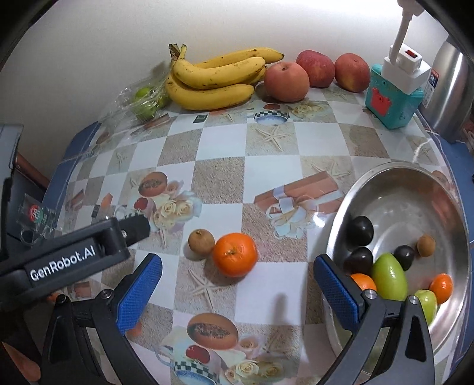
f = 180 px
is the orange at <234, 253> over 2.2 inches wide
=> No
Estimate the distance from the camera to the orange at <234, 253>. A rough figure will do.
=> 6 inches
